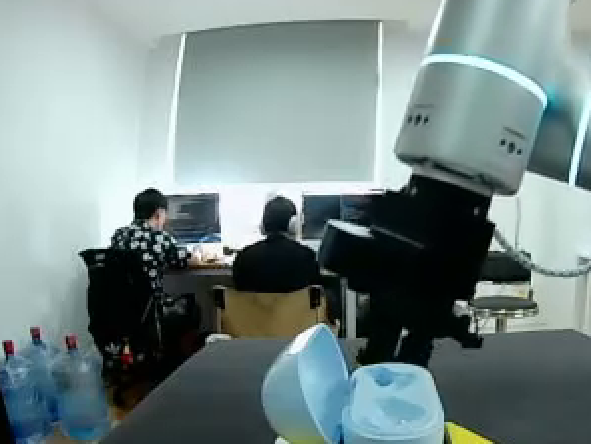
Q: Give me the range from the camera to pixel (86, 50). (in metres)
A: 2.39 meters, roughly.
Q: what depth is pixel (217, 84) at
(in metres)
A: Looks like 3.08 meters.
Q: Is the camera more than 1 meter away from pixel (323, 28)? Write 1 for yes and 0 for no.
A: 1
